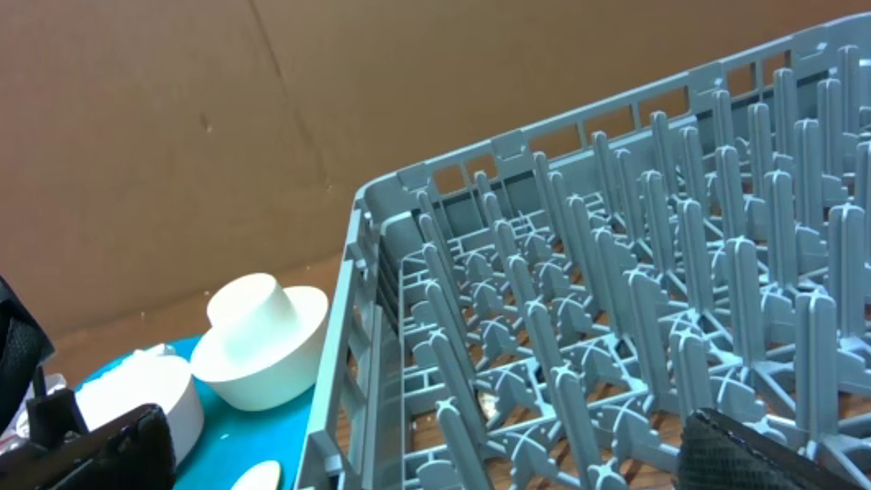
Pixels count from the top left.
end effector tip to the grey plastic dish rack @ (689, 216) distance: 28 cm.
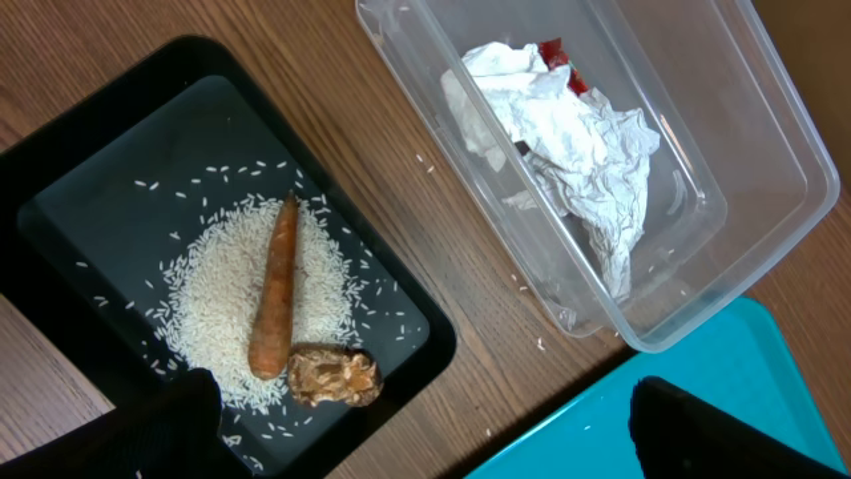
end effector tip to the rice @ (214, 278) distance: 25 cm.
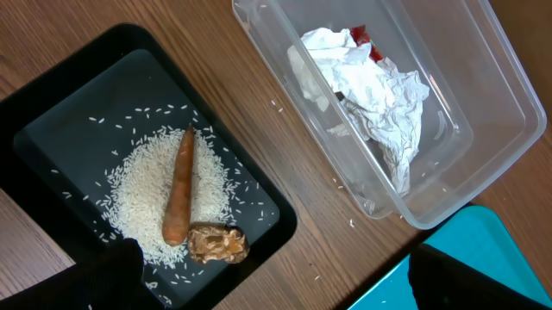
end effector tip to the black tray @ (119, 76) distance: 29 cm.
